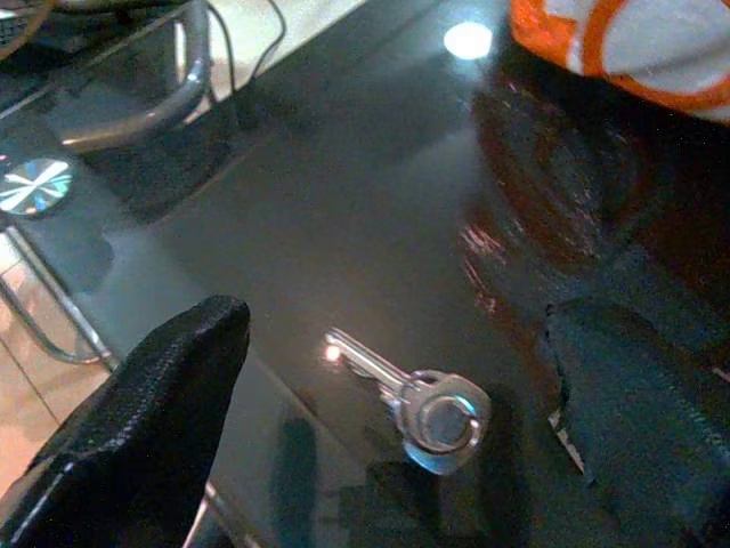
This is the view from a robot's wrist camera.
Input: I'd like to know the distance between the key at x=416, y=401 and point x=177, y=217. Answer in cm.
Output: 12.2 cm
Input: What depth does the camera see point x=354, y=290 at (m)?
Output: 0.161 m
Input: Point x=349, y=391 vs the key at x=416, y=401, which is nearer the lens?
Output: the key at x=416, y=401
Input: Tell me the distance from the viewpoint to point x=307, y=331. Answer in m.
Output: 0.155 m
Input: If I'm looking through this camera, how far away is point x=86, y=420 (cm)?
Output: 6.1 cm
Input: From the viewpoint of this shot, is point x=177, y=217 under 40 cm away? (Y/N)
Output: Y
